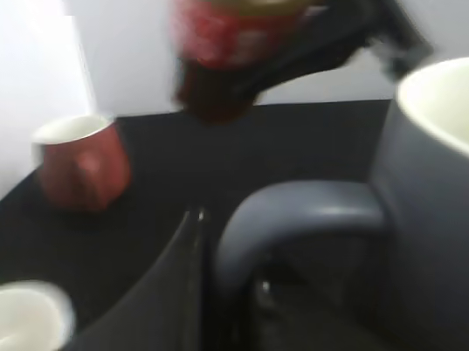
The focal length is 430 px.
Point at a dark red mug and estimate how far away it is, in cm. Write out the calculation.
Position in the image: (84, 172)
Edges: (38, 170), (127, 158)
Apparent span = √((127 - 38)² + (170 - 158)²) = 90 px
Real span ≈ 8.9 cm
Distance = focal length × real span / apparent span = 430 × 8.9 / 90 = 42.5 cm
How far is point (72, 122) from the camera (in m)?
0.481
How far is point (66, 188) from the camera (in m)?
0.422
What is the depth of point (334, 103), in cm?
64.6
